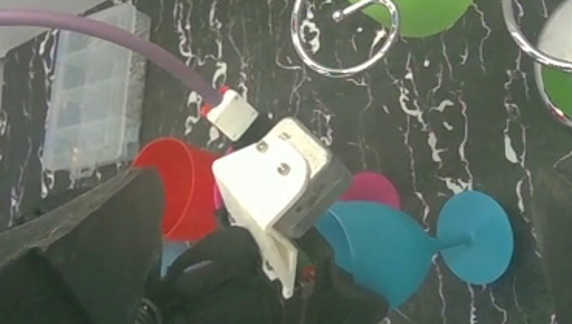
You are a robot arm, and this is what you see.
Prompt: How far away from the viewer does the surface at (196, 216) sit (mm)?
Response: Around 562 millimeters.

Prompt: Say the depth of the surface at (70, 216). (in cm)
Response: Around 11.5 centimeters.

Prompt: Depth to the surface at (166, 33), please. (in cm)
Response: Around 87.1 centimeters.

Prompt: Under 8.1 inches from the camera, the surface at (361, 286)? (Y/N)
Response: N.

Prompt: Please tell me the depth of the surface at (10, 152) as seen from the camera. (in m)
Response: Around 1.019 meters.

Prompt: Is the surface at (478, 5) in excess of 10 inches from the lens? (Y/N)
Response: Y.

